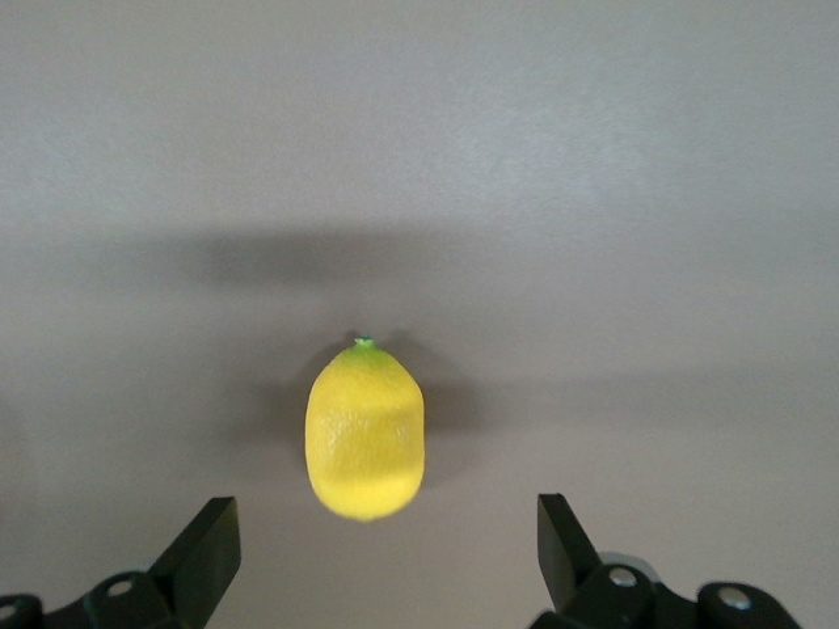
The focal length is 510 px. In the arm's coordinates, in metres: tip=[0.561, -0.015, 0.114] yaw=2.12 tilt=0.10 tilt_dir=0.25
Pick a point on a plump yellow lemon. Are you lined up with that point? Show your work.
Plump yellow lemon: pixel (365, 439)
Spot straight below the gripper: (401, 418)
Error right in the picture ≈ -0.016 m
Error up in the picture ≈ -0.008 m
Picture right, in the arm's axes = (cos(yaw), sin(yaw)) = (cos(2.12), sin(2.12)) = (-0.522, 0.853)
Picture up, in the arm's axes = (-sin(yaw), cos(yaw)) = (-0.853, -0.522)
Move = error right · picture right + error up · picture up = -0.016 · (-0.522, 0.853) + (-0.008) · (-0.853, -0.522) = (0.015, -0.009) m
New position = tip + move = (0.561, -0.015) + (0.015, -0.009) = (0.576, -0.024) m
Length of the move = √(0.015² + (-0.009)²) = 0.017 m
Lined up (within 0.02 m)? 0.017 < 0.02, so yes
